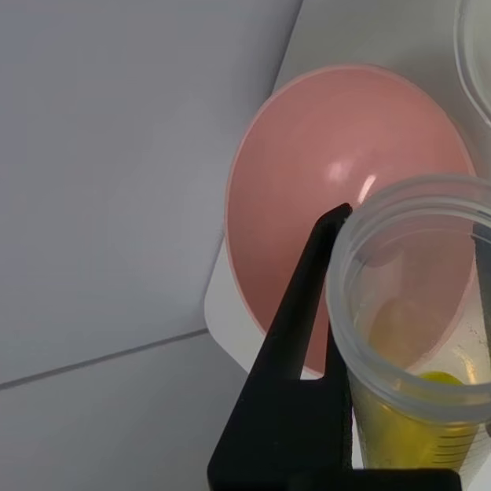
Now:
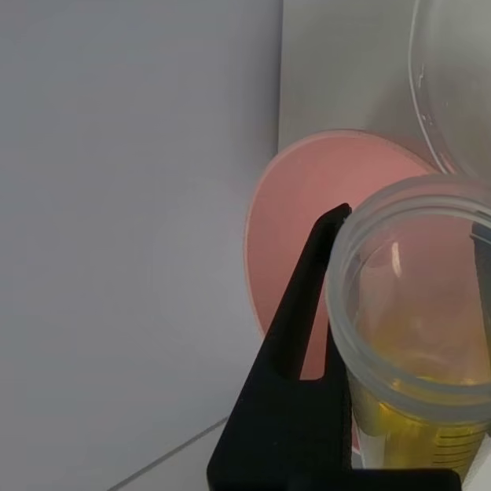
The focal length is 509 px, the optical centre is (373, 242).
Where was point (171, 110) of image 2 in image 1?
[195, 23]
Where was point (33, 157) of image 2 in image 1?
[65, 15]
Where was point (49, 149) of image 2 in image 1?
[81, 14]
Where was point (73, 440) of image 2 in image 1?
[1, 311]
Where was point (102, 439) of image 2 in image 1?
[28, 321]
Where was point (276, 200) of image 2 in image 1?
[277, 123]
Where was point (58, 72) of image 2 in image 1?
out of view
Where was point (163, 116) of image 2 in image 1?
[186, 25]
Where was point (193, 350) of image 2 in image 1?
[139, 262]
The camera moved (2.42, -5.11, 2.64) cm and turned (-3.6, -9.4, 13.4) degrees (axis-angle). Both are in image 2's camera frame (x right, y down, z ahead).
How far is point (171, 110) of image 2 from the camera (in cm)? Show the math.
In image 1: (195, 23)
Lens distortion: small
Corrected for the turn = (195, 23) rotated by (3.6, 9.4, -13.4) degrees = (233, 34)
Disparity in y = 34 - 110 = -76 px
Pixels from centre = 34 - 242 = -208 px
Depth = (focal length · move down - pixels from centre · move ahead) / disparity = (509 · (-5.11) - (-208) · 2.64) / (-76) = (-2600.99 - (-549.12)) / (-76) = -2051.87 / (-76) = 27.0 cm
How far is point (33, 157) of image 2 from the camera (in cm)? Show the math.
In image 1: (65, 15)
Lens distortion: small
Corrected for the turn = (65, 15) rotated by (3.6, 9.4, -13.4) degrees = (120, 62)
Disparity in y = 62 - 157 = -95 px
Pixels from centre = 62 - 242 = -180 px
Depth = (focal length · move down - pixels from centre · move ahead) / disparity = (509 · (-5.11) - (-180) · 2.64) / (-95) = (-2600.99 - (-475.2)) / (-95) = -2125.79 / (-95) = 22.4 cm
